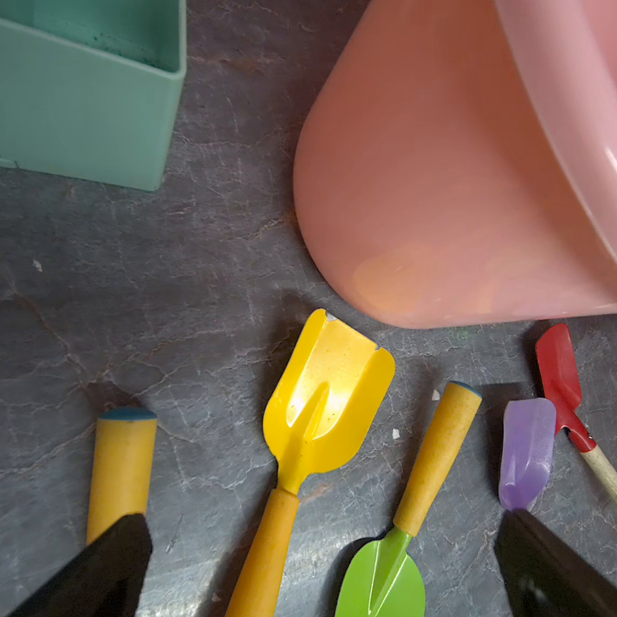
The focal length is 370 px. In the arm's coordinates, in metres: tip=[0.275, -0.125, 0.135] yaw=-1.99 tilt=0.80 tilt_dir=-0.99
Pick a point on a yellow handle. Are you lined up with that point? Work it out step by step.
Yellow handle: pixel (459, 402)
Going straight down, the gripper lands at: (212, 458)
Error right in the picture ≈ 0.159 m
Error up in the picture ≈ 0.027 m
Picture right, in the arm's axes = (cos(yaw), sin(yaw)) = (cos(-1.99), sin(-1.99)) = (-0.407, -0.913)
Picture up, in the arm's axes = (-sin(yaw), cos(yaw)) = (0.913, -0.407)
Move = error right × picture right + error up × picture up = 0.159 × (-0.407, -0.913) + 0.027 × (0.913, -0.407) = (-0.040, -0.156) m
Goal = tip + move = (0.275, -0.125) + (-0.040, -0.156) = (0.235, -0.281) m
Distance to move = √((-0.040)² + (-0.156)²) = 0.161 m
Lined up (within 0.02 m)? 0.161 ≥ 0.02, so no
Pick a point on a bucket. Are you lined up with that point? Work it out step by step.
Bucket: pixel (593, 183)
Going straight down, the gripper lands at: (212, 458)
Error right in the picture ≈ 0.041 m
Error up in the picture ≈ 0.076 m
Picture right, in the arm's axes = (cos(yaw), sin(yaw)) = (cos(-1.99), sin(-1.99)) = (-0.407, -0.913)
Picture up, in the arm's axes = (-sin(yaw), cos(yaw)) = (0.913, -0.407)
Move = error right × picture right + error up × picture up = 0.041 × (-0.407, -0.913) + 0.076 × (0.913, -0.407) = (0.053, -0.068) m
Goal = tip + move = (0.275, -0.125) + (0.053, -0.068) = (0.328, -0.193) m
Distance to move = √(0.053² + (-0.068)²) = 0.086 m
Lined up (within 0.02 m)? 0.086 ≥ 0.02, so no
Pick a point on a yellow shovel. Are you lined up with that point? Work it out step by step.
Yellow shovel: pixel (329, 394)
Going straight down, the gripper lands at: (212, 458)
Error right in the picture ≈ 0.070 m
Error up in the picture ≈ 0.032 m
Picture right, in the arm's axes = (cos(yaw), sin(yaw)) = (cos(-1.99), sin(-1.99)) = (-0.407, -0.913)
Picture up, in the arm's axes = (-sin(yaw), cos(yaw)) = (0.913, -0.407)
Move = error right × picture right + error up × picture up = 0.070 × (-0.407, -0.913) + 0.032 × (0.913, -0.407) = (0.001, -0.077) m
Goal = tip + move = (0.275, -0.125) + (0.001, -0.077) = (0.276, -0.202) m
Distance to move = √(0.001² + (-0.077)²) = 0.077 m
Lined up (within 0.02 m)? 0.077 ≥ 0.02, so no
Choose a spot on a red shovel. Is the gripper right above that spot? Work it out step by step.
Red shovel: pixel (557, 362)
Going straight down, the gripper lands at: (212, 458)
Error right in the picture ≈ 0.328 m
Error up in the picture ≈ 0.061 m
Picture right, in the arm's axes = (cos(yaw), sin(yaw)) = (cos(-1.99), sin(-1.99)) = (-0.407, -0.913)
Picture up, in the arm's axes = (-sin(yaw), cos(yaw)) = (0.913, -0.407)
Move = error right × picture right + error up × picture up = 0.328 × (-0.407, -0.913) + 0.061 × (0.913, -0.407) = (-0.078, -0.324) m
Goal = tip + move = (0.275, -0.125) + (-0.078, -0.324) = (0.197, -0.449) m
Distance to move = √((-0.078)² + (-0.324)²) = 0.333 m
Lined up (within 0.02 m)? 0.333 ≥ 0.02, so no
